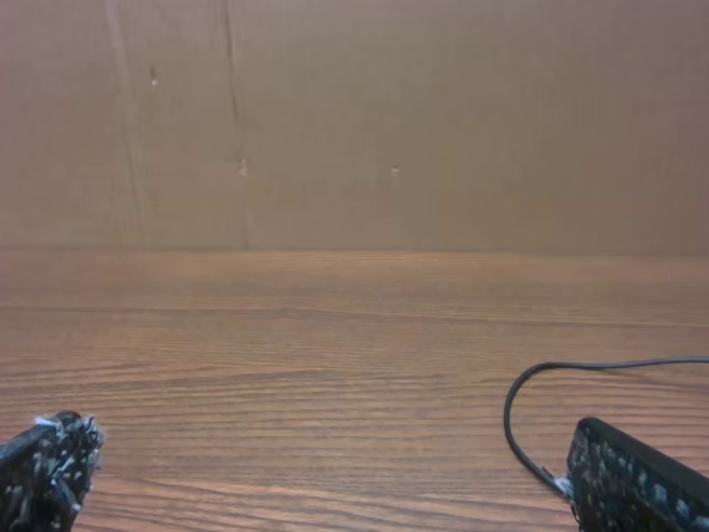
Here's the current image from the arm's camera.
Measure how much further back point column 587, row 256 is relative to point column 172, row 359. I need it in cm.
18.6 centimetres
Point column 313, row 43 — depth? I need it in cm.
53.7 centimetres
I want to know how far point column 157, row 86 is from the camera. I need it in cm.
56.7 centimetres
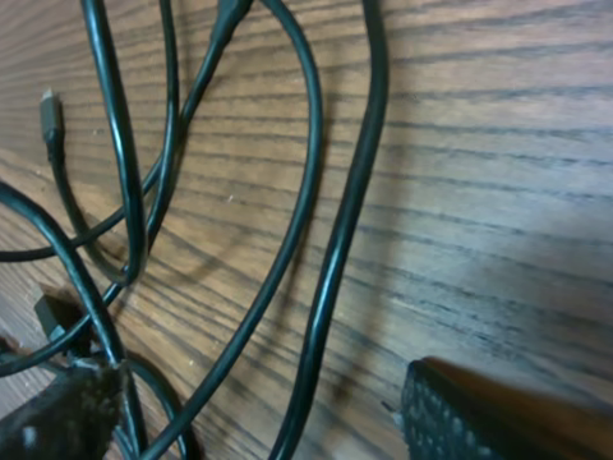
Measure how much further back point column 187, row 21 is relative to point column 508, row 208. I need it in cm.
6.7 centimetres
Point column 3, row 147 — depth? I need it in cm.
23.2 centimetres
I want to know how far point column 476, row 77 is from the camera. I need it in cm.
10.7 centimetres
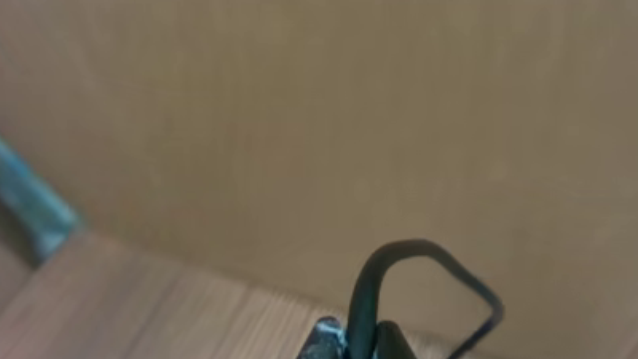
Measure how much further back point column 439, row 249 is relative to point column 629, row 251. I need it in cm.
6.8 centimetres
Point column 187, row 104 — depth? I need it in cm.
34.1 centimetres
I want to know how far point column 117, row 337 is from the camera. I need it in cm.
56.2 centimetres
